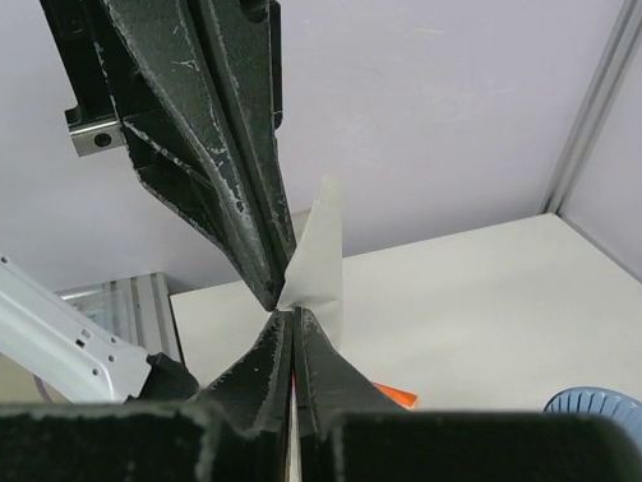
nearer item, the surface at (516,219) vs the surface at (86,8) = the surface at (86,8)
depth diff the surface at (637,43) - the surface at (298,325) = 0.658 metres
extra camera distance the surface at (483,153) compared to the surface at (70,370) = 0.453 metres
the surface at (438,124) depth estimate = 0.777 metres
